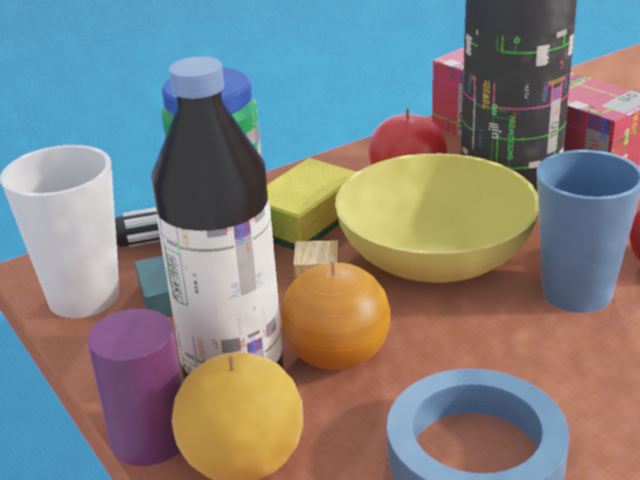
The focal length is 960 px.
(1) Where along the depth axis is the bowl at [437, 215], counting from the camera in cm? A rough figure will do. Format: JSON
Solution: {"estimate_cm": 81}
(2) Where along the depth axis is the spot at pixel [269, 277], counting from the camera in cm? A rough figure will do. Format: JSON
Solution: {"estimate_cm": 61}
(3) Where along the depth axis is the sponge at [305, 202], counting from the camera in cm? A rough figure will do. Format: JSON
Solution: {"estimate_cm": 78}
